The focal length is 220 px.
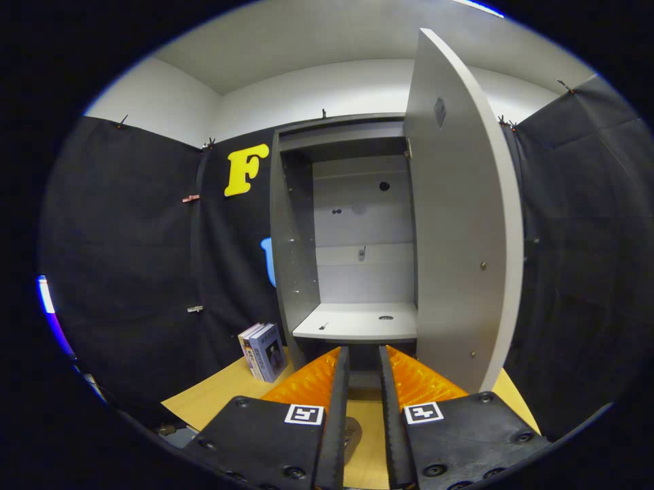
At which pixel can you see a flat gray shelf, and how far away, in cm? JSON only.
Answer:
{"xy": [360, 320], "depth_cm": 57.8}

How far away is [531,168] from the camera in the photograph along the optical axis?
65.3 cm

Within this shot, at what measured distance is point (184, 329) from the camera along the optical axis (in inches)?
35.58

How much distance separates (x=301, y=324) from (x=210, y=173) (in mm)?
1078

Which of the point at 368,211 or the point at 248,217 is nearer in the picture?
the point at 368,211

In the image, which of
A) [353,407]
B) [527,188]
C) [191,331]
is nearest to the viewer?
[353,407]

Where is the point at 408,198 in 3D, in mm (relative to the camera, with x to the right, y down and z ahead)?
(273, -187, 712)

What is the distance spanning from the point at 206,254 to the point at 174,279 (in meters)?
0.241

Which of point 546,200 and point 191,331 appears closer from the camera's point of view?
point 546,200

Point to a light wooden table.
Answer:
(216, 397)

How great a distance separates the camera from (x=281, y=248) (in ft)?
1.762

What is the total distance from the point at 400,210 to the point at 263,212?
2.054ft

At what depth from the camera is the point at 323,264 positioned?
79.3 cm

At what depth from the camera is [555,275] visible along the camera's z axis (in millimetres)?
559

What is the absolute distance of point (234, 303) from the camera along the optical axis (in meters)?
1.064

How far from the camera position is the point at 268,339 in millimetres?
703

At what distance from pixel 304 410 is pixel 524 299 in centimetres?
117.0

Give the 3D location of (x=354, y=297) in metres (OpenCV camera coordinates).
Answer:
(0.094, 0.212, 0.769)

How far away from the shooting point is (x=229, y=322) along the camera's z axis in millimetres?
1068

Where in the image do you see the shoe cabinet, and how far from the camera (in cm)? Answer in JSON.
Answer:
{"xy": [294, 238], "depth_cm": 61.8}
